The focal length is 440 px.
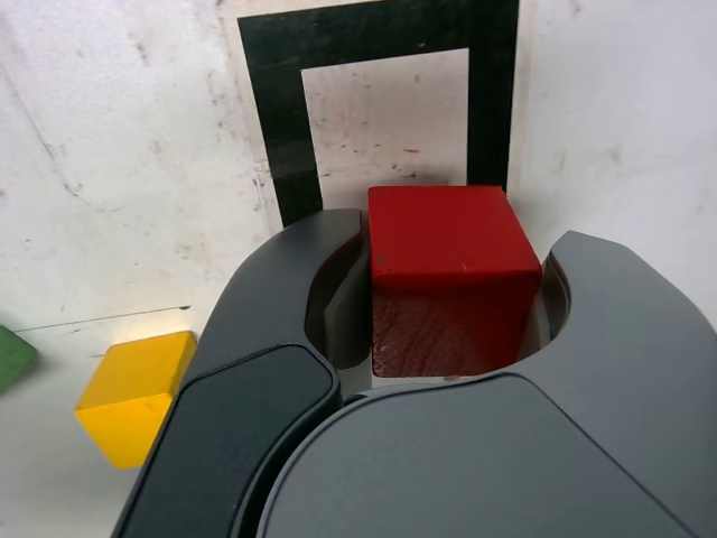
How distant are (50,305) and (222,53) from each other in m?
0.135

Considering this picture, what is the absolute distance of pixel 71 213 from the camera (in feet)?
0.567

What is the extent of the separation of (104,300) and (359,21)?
158 millimetres

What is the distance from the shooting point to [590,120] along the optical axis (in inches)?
6.83

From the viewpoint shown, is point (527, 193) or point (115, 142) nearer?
point (115, 142)

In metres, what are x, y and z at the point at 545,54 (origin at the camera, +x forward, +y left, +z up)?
(0.159, -0.070, 0.079)

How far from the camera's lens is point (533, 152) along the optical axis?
17.8 cm

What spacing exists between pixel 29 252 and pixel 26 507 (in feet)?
0.604

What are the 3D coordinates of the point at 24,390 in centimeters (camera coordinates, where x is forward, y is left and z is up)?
(21.7, 16.6, -6.1)

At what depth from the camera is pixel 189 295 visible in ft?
0.648

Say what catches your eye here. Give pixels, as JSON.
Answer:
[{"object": "red cube", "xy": [448, 276]}]

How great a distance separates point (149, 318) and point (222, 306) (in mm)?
135

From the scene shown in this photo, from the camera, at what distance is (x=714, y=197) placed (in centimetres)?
19.8

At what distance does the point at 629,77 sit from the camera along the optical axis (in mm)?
166

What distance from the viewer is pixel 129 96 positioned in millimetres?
153

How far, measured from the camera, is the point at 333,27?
14.8 centimetres

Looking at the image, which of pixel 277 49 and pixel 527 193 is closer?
pixel 277 49

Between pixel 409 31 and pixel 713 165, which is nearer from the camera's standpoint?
pixel 409 31
